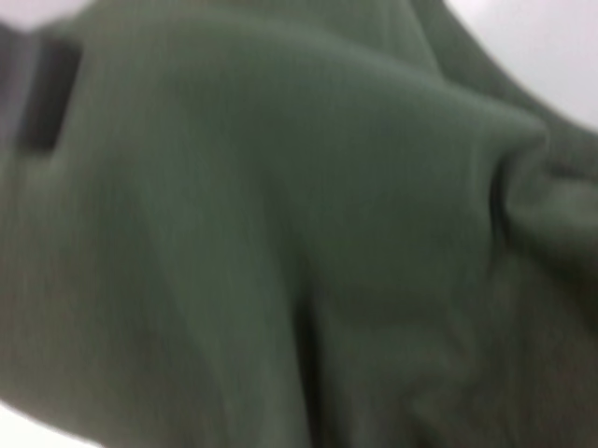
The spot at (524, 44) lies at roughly 27.8 centimetres from the camera.
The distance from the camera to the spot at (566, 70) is 25.7 centimetres.
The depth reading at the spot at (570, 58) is 25.9 centimetres.
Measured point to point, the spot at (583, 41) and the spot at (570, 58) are 1.0 centimetres apart.
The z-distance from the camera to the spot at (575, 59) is 25.7 centimetres.
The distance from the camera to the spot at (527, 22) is 28.3 centimetres.
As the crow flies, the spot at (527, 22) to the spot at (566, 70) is 4.0 centimetres.
